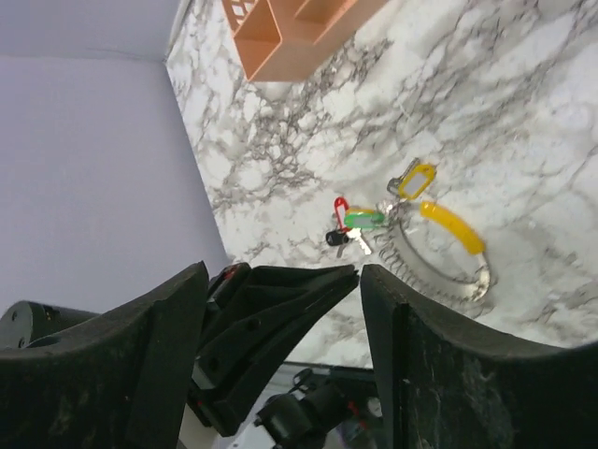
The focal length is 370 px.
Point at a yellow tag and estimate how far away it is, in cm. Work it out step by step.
Location: (418, 177)
Edges: (401, 196), (429, 164)
Apparent size = √((429 - 401)² + (196 - 164)²) = 43 px
Real size ≈ 4.9 cm
Depth = focal length × real size / apparent size = 370 × 4.9 / 43 = 42.2 cm
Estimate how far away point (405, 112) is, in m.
0.400
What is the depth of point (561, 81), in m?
0.288
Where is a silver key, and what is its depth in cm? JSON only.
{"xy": [353, 234], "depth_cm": 49.8}
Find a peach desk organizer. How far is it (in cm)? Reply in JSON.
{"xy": [283, 37], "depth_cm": 39.6}
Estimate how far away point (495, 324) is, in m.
0.374
